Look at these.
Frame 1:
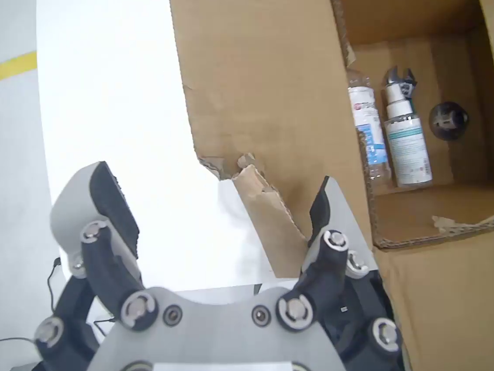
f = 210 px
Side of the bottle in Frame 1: right.
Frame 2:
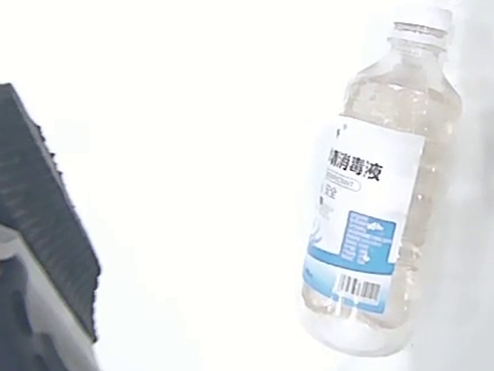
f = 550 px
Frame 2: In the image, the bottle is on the right.
